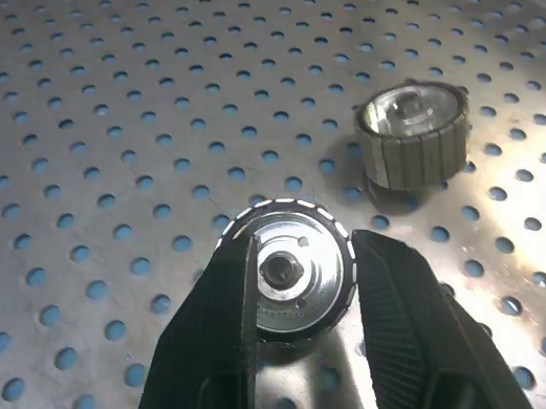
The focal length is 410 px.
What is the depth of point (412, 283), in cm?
7.3
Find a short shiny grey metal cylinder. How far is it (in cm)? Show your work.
Location: (413, 124)
Edges: (358, 136), (466, 136)
Apparent size = 466 − 358 = 108 px
True size ≈ 3.6 cm
Distance from the camera = focal length × true size / apparent size = 410 × 3.6 / 108 = 13.7 cm
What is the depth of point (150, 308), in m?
0.14
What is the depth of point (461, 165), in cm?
14.5
